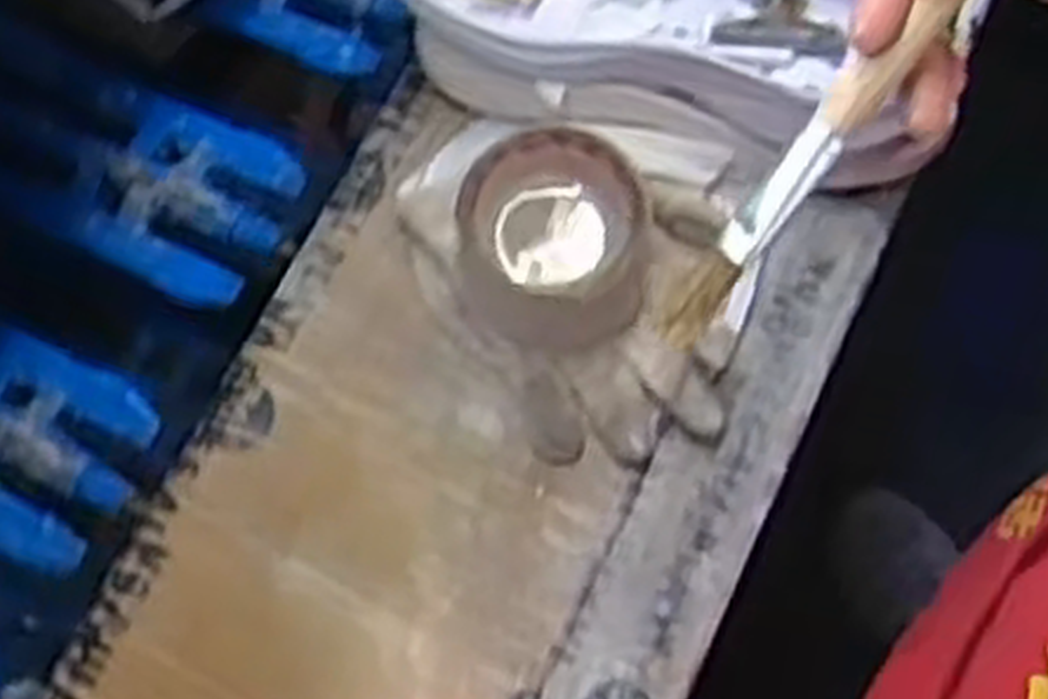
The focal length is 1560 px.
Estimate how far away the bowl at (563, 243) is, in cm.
68.5
